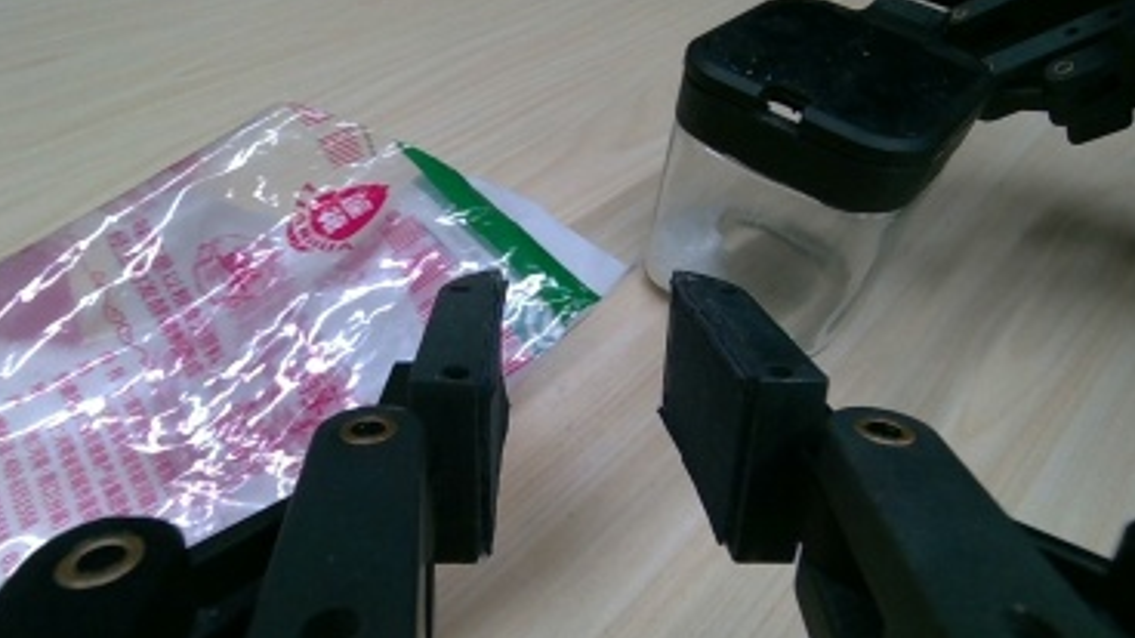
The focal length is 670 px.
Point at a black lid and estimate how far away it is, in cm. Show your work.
Pixel: (828, 94)
Endpoints: (716, 29), (947, 153)
Size in pixels = √((947 − 716)² + (153 − 29)²) = 262 px
Actual size ≈ 7.3 cm
Distance from the camera = focal length × actual size / size in pixels = 670 × 7.3 / 262 = 18.7 cm
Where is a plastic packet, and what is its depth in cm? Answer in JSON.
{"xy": [127, 368], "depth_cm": 16.2}
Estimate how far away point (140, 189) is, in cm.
17.5
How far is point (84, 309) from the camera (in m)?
0.164
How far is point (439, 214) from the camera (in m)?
0.181
